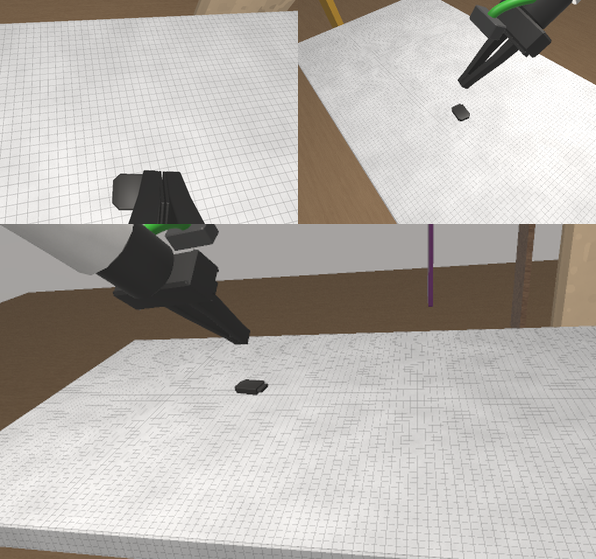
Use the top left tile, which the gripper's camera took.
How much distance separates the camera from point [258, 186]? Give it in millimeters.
Roughly 215 mm.
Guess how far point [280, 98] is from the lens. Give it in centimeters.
Roughly 27.3 cm.
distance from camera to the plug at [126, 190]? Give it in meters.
Roughly 0.186 m.
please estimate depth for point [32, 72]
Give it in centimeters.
Roughly 24.0 cm.
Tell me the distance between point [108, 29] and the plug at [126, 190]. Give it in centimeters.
Roughly 20.6 cm.
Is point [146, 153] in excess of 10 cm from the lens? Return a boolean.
True
